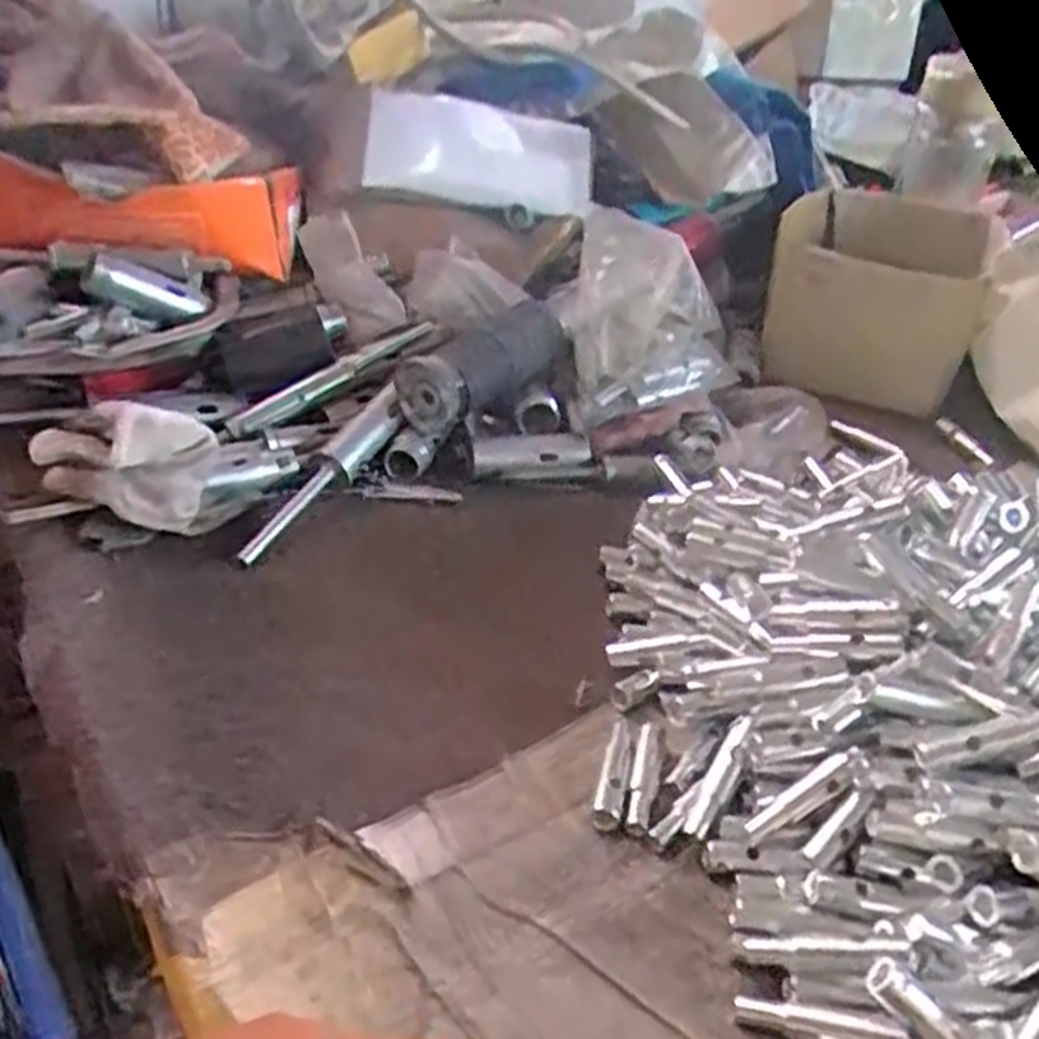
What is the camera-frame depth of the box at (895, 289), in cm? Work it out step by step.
Edge pixels: (771, 264), (983, 312)
Real size across the line of sight ≈ 15.8 cm
Apparent size = √((983 - 771)² + (312 - 264)²) = 217 px
Focal length ≈ 1000 px
Depth = focal length × real size / apparent size = 1000 × 15.8 / 217 = 72.8 cm
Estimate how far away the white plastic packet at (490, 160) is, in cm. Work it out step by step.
Edge pixels: (366, 137), (592, 170)
Real size across the line of sight ≈ 16.4 cm
Apparent size = √((592 - 366)² + (170 - 137)²) = 228 px
Depth = focal length × real size / apparent size = 1000 × 16.4 / 228 = 71.9 cm
